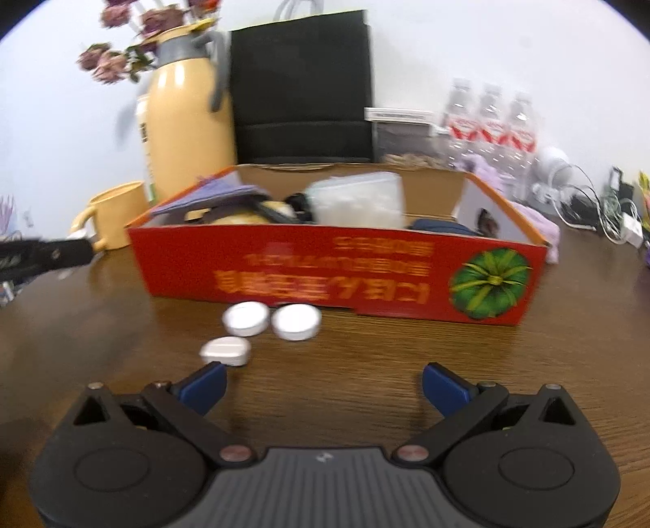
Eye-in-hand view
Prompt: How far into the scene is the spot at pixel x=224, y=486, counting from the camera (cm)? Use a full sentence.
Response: In camera coordinates, the spot at pixel x=224, y=486 has a depth of 4.4 cm.

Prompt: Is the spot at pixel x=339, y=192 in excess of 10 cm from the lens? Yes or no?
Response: yes

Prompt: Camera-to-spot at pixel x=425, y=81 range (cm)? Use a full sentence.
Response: The distance from the camera to the spot at pixel x=425, y=81 comes out to 44.3 cm.

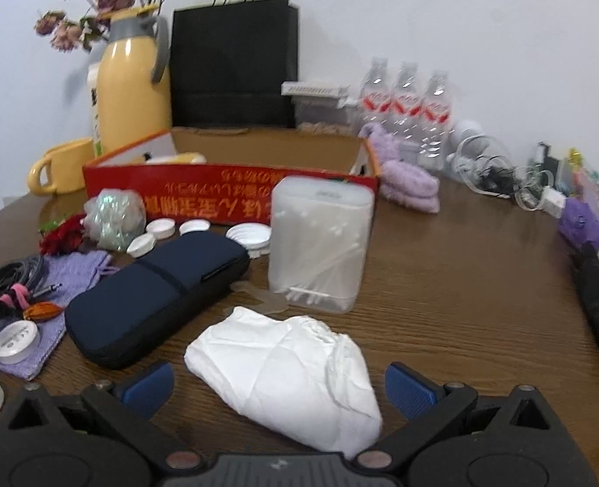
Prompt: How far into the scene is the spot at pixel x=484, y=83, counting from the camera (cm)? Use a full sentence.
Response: In camera coordinates, the spot at pixel x=484, y=83 has a depth of 56.2 cm.

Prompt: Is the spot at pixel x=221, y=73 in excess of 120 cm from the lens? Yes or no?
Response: no

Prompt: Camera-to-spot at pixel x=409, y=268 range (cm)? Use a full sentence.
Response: The distance from the camera to the spot at pixel x=409, y=268 comes out to 28.9 cm.

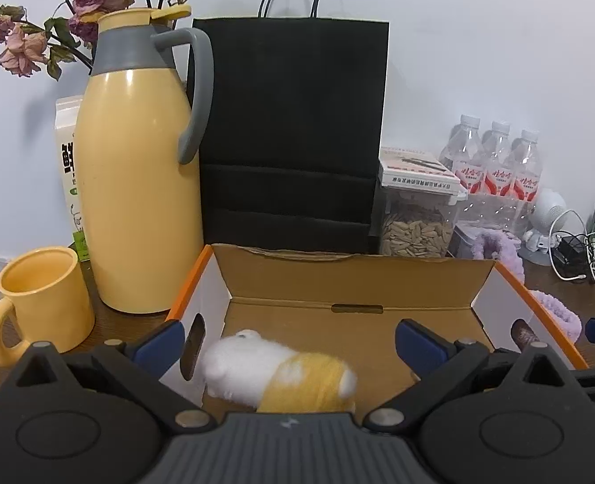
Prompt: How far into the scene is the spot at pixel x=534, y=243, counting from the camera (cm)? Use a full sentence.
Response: In camera coordinates, the spot at pixel x=534, y=243 has a depth of 50.3 cm.

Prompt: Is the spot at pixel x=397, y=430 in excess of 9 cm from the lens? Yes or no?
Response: no

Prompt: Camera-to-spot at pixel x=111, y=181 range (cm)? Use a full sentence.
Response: The distance from the camera to the spot at pixel x=111, y=181 comes out to 26.4 cm.

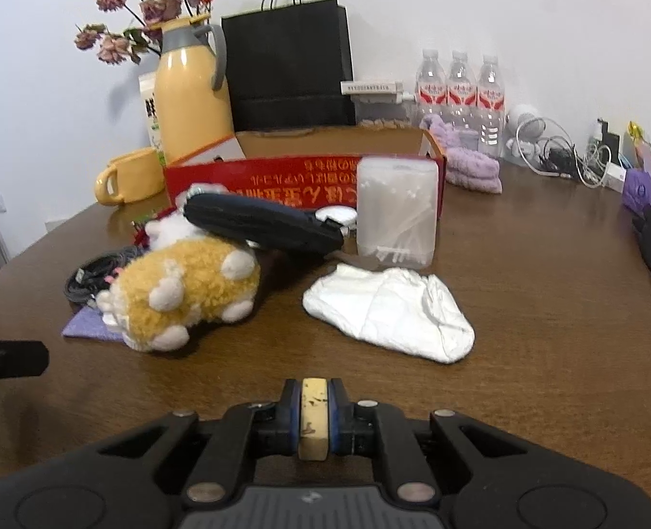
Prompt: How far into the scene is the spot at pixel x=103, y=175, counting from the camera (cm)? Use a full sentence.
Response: In camera coordinates, the spot at pixel x=103, y=175 has a depth of 48.2 cm.

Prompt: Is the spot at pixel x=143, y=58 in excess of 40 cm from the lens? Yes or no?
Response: yes

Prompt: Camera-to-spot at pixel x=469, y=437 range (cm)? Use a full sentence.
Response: The distance from the camera to the spot at pixel x=469, y=437 comes out to 7.7 cm.

